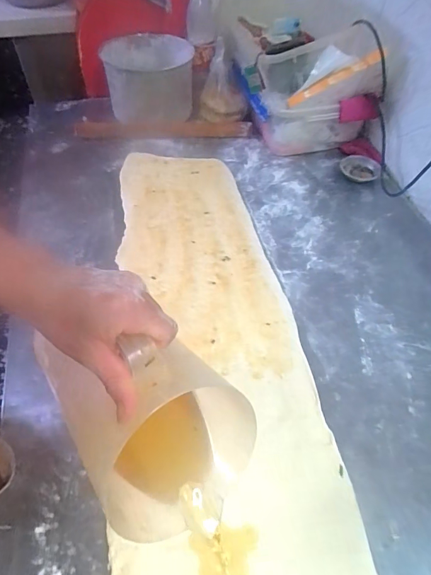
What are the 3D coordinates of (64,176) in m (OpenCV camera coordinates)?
(-0.331, -0.243, 0.844)

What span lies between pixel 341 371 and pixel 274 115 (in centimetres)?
53.0

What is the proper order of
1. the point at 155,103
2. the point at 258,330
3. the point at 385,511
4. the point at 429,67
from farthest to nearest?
the point at 155,103
the point at 429,67
the point at 258,330
the point at 385,511

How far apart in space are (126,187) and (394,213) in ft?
1.79

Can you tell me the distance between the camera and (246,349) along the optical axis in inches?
22.69

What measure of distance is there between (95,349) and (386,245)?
61.6cm

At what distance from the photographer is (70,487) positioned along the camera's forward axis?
1.510ft

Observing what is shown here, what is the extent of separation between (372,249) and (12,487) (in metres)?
0.66

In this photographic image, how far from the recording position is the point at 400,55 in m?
0.72

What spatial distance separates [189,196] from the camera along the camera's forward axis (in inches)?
30.82

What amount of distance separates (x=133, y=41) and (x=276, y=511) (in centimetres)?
102.0

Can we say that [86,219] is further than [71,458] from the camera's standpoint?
Yes

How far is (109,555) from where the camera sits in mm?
416

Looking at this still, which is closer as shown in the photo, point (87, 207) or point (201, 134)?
point (87, 207)

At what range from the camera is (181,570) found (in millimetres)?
408

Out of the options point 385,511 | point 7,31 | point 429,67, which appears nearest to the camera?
point 385,511

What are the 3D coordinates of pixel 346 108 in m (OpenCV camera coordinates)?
(0.270, -0.368, 0.791)

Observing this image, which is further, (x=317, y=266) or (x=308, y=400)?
(x=317, y=266)

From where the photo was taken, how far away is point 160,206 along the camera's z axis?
76.9cm

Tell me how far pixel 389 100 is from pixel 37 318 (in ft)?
2.65

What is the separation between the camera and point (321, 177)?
0.83 metres

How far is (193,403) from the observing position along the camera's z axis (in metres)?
0.39

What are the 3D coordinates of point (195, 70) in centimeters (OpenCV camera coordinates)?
(-4.7, -51.4, 91.0)
